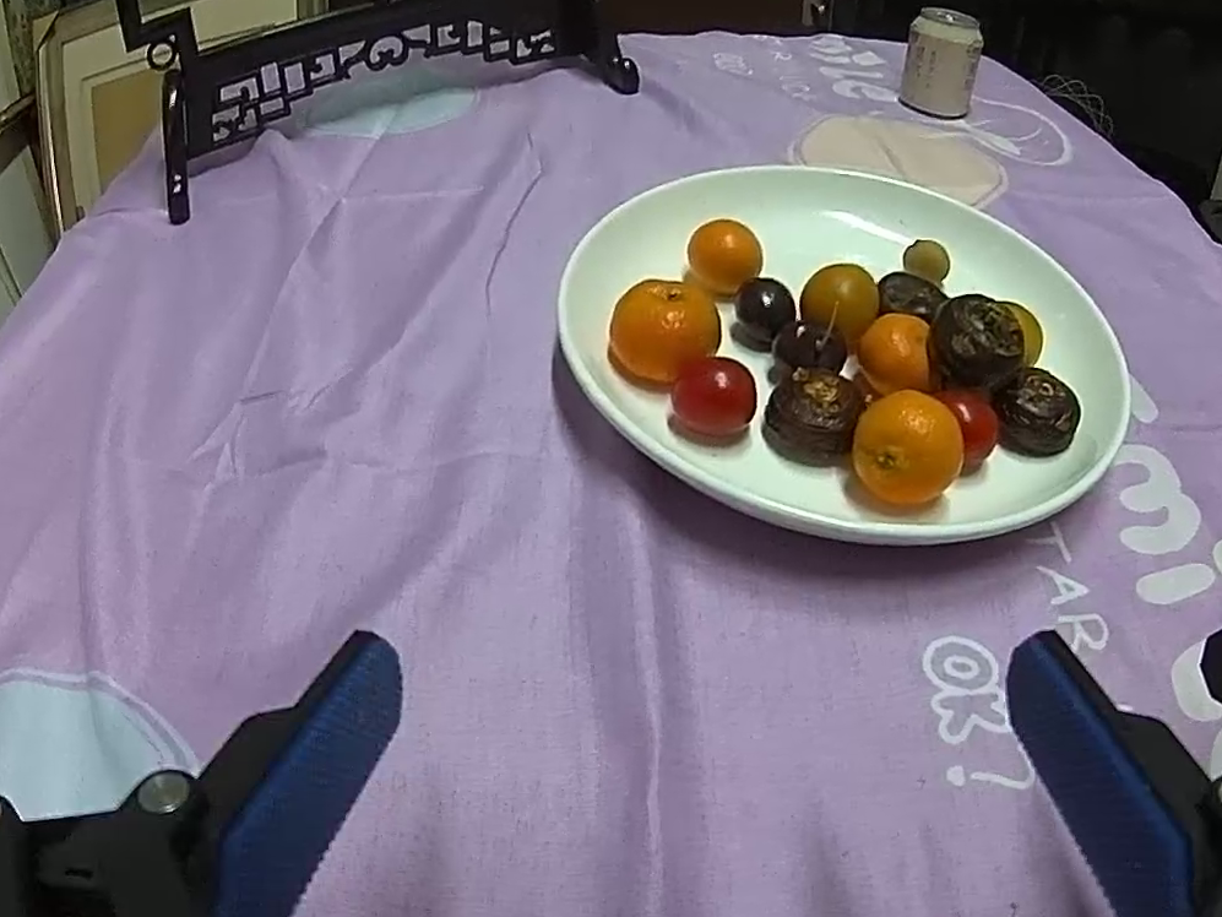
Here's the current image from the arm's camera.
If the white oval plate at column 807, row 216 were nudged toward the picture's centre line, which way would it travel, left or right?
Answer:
left
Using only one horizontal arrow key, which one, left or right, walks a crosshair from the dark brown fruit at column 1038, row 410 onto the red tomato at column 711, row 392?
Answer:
left
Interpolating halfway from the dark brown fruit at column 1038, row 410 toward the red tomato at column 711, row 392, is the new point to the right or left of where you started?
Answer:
left
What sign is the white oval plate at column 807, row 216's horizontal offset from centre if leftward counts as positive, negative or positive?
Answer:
negative
